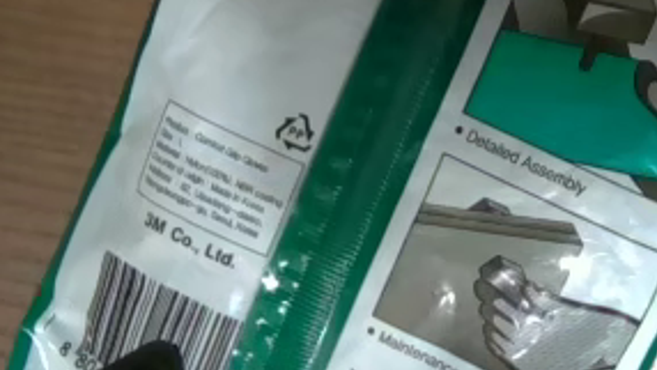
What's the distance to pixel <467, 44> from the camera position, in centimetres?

14.5 cm or so.

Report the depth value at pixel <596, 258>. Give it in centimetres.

14.4 cm.

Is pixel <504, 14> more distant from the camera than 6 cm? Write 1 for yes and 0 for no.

1

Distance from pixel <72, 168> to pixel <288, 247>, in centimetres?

Around 6.2 cm.

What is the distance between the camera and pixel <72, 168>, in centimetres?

It's roughly 19.5 cm from the lens.

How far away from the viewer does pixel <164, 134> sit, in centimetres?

Maybe 17.3 cm.

